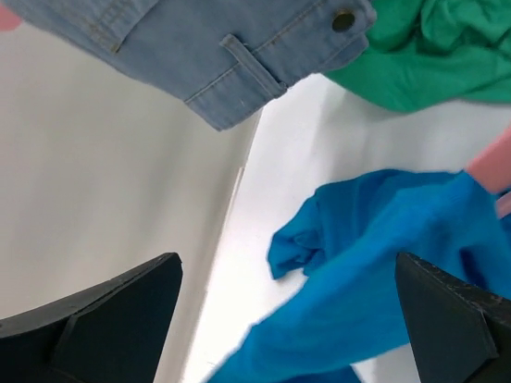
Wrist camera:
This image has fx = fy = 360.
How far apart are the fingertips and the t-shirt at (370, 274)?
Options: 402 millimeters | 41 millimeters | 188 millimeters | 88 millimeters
41 millimeters
